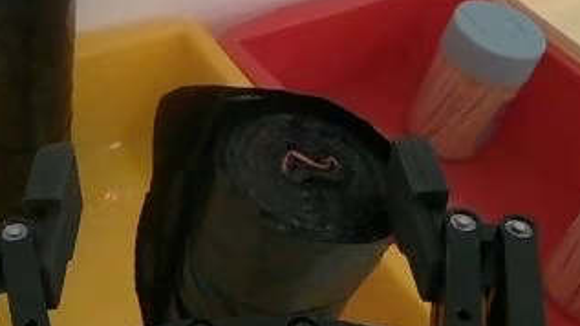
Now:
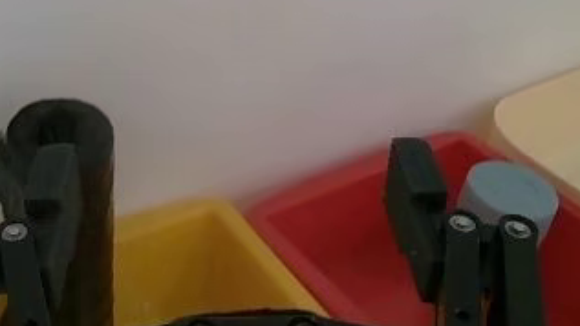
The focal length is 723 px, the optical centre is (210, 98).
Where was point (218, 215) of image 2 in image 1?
[189, 37]
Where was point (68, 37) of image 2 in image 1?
out of view
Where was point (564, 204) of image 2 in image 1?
[551, 49]
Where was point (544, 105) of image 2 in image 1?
out of view
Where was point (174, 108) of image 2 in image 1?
out of view
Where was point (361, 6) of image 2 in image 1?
out of view
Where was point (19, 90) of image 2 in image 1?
out of view
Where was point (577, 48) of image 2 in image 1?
out of view
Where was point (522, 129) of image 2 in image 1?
out of view
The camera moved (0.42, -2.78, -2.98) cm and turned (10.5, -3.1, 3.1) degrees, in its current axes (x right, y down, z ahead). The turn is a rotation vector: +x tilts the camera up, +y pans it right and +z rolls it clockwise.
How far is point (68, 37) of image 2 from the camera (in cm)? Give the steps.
Match in image 1: out of view, so can't triangulate
Estimated depth ≈ 30.5 cm
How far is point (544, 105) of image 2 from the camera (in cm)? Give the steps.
Match in image 1: out of view, so can't triangulate
Estimated depth ≈ 53.6 cm
